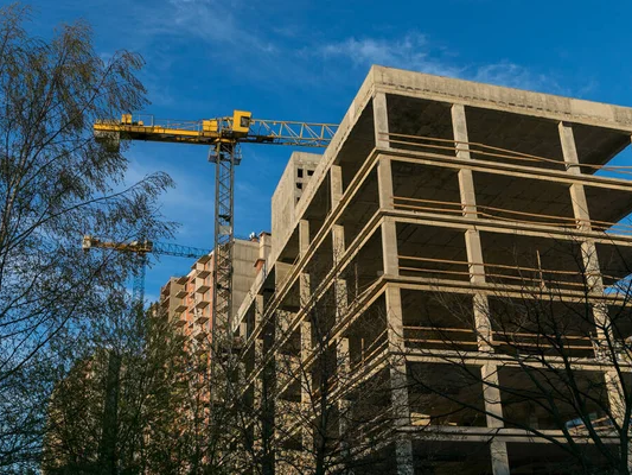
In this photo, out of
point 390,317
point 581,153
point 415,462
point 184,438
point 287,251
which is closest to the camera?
point 184,438

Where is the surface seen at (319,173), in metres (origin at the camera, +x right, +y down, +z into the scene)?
(0.18, -3.16, 37.47)

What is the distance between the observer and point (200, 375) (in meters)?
20.2

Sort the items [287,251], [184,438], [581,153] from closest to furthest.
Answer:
[184,438]
[581,153]
[287,251]

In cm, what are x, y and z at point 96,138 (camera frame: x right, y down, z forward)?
(-402, -182, 1386)

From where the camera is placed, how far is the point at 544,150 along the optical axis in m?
36.1

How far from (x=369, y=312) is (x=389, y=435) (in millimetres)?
10668

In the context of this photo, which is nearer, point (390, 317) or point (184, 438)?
point (184, 438)

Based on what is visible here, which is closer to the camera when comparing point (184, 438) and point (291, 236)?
point (184, 438)

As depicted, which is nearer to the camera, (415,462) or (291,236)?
(415,462)

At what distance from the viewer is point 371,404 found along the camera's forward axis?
70.1 ft

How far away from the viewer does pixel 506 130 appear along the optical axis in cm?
3461

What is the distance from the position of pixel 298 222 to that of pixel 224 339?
61.6 feet

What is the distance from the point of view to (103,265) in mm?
12894

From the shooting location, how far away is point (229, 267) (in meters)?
67.1

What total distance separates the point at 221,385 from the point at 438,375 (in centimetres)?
1313

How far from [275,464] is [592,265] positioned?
16.5m

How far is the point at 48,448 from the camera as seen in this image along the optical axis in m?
15.3

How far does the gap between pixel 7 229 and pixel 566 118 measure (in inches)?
1091

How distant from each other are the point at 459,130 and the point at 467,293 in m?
7.50

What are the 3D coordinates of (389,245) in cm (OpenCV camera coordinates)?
(287, 30, 2931)

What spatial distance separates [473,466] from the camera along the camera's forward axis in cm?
3184

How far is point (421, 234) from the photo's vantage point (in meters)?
32.2
